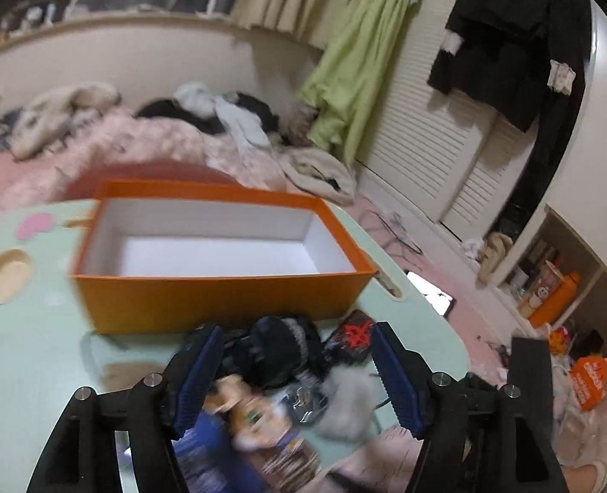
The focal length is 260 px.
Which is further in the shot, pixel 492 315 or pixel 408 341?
pixel 492 315

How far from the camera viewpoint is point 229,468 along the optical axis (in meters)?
0.103

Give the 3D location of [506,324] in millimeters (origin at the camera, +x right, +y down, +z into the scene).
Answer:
(618, 227, 592)

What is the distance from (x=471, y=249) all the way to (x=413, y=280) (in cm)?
32.7

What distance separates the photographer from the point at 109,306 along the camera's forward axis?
0.133 metres

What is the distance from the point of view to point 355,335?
0.690ft

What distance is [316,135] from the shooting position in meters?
1.085

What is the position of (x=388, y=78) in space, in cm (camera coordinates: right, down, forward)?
(36.4, -71.6, 90.8)

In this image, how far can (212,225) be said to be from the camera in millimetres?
269

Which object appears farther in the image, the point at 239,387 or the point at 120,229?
the point at 120,229

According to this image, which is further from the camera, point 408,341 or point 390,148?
point 390,148

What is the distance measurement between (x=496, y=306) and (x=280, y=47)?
1.489m

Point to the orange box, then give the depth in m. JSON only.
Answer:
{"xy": [221, 297], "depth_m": 0.166}

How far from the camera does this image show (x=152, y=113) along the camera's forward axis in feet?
2.635

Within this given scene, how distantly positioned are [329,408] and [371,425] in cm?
6.0

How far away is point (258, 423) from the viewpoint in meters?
0.117

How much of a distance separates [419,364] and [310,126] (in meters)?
1.250

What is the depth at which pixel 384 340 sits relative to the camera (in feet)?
0.301
